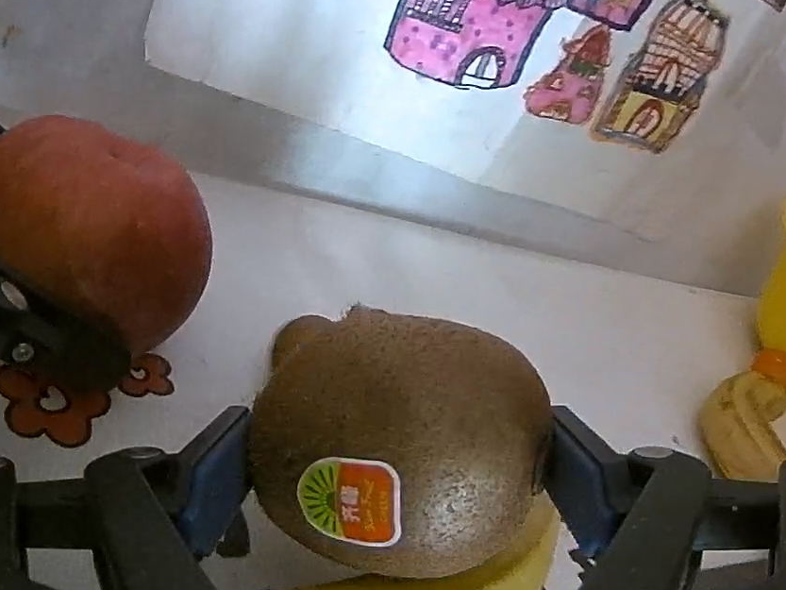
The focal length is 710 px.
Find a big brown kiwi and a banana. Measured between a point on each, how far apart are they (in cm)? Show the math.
Big brown kiwi: pixel (401, 441), depth ≈ 11.4 cm
Banana: pixel (514, 573), depth ≈ 12.9 cm
Difference across the image ≈ 4.0 cm
Depth difference = 12.9 − 11.4 = 1.5 cm
Distance = √(difference across the image² + depth difference²) = √(4.0² + 1.5²) = 4.3 cm
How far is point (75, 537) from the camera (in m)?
0.082
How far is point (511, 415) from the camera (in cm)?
12.0
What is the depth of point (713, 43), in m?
0.383
